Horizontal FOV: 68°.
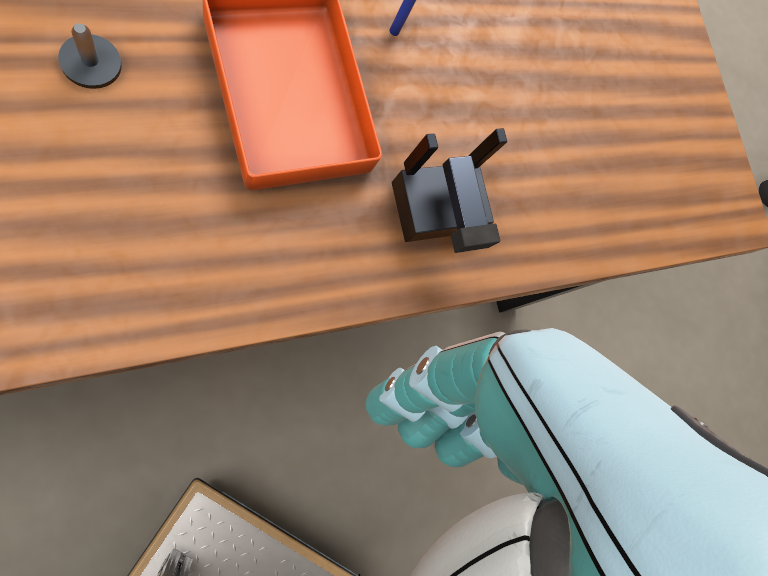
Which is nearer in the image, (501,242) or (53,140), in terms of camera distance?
(53,140)

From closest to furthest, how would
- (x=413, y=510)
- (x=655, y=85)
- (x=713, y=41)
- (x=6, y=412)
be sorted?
(x=655, y=85) < (x=6, y=412) < (x=413, y=510) < (x=713, y=41)

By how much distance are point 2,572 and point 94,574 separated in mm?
188

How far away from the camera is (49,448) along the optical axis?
4.376 feet

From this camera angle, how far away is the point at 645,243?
91.7cm

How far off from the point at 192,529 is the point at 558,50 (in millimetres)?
1196

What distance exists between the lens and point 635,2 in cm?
102.0

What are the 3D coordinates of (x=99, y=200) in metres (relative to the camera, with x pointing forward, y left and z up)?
(0.683, 0.342, 0.105)

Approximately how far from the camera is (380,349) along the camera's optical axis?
63.84 inches

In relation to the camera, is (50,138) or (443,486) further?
(443,486)

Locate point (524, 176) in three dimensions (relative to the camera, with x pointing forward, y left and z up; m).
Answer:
(0.873, -0.216, 0.171)

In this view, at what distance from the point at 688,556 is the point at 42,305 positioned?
71.3 cm

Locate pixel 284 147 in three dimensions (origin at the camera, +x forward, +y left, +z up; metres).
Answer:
(0.760, 0.133, 0.188)

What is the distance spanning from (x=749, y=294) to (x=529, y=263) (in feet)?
5.474

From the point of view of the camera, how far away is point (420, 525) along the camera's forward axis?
1555 mm

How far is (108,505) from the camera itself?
1346mm

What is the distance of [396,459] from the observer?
1572mm

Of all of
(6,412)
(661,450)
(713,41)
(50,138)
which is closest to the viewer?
(661,450)

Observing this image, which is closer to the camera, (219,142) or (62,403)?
(219,142)

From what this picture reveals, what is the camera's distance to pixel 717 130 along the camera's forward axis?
1.017 metres

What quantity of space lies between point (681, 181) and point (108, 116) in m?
0.888

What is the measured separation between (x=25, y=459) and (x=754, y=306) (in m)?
2.334

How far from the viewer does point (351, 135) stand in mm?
793
